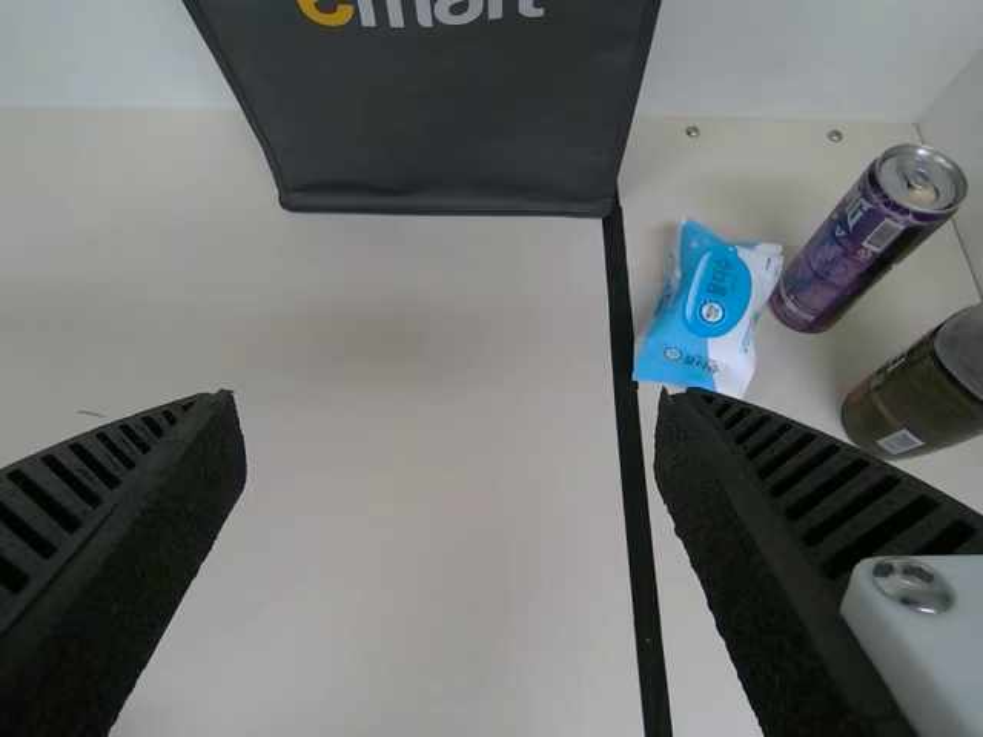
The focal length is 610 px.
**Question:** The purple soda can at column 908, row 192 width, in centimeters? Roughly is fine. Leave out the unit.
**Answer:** 5

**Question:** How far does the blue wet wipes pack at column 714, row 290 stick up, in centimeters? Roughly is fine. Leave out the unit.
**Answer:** 6

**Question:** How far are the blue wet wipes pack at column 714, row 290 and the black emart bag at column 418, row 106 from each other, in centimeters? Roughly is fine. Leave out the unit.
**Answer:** 26

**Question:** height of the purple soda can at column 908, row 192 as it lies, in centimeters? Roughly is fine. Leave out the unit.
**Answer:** 15

